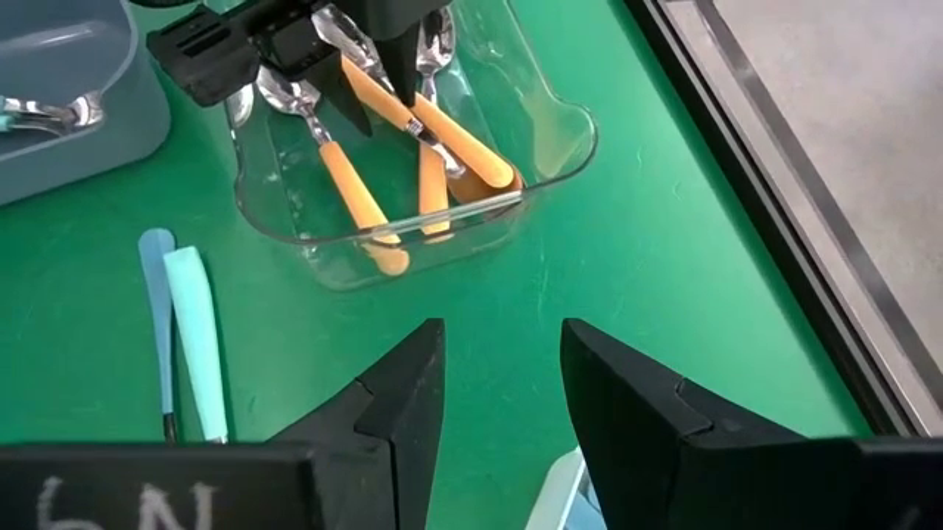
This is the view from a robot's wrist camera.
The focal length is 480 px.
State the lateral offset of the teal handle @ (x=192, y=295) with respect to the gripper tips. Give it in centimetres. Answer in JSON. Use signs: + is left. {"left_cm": 16.7}
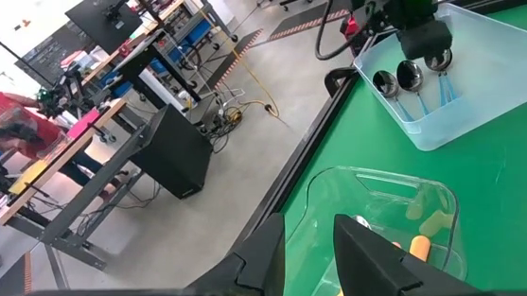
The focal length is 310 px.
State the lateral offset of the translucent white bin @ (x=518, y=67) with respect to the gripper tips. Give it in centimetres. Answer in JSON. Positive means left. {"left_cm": -27.4}
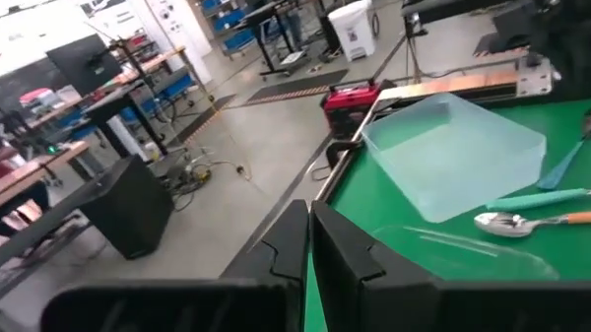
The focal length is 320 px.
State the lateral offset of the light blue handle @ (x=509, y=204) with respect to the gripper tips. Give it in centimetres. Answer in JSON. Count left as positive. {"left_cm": -29.8}
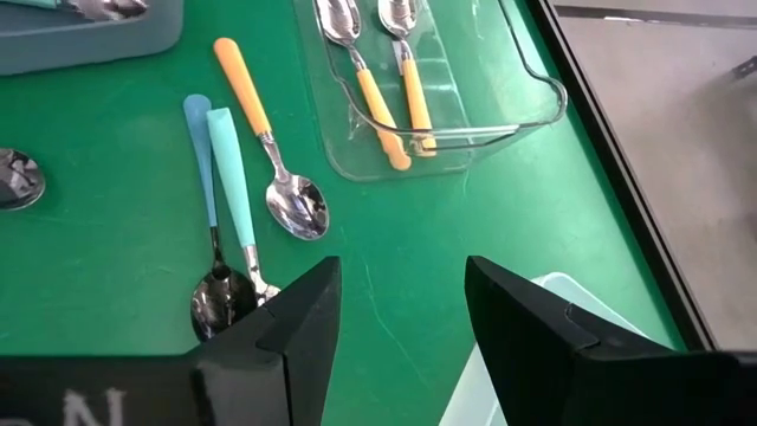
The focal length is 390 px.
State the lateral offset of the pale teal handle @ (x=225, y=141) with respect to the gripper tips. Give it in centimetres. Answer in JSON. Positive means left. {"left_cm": 12.4}
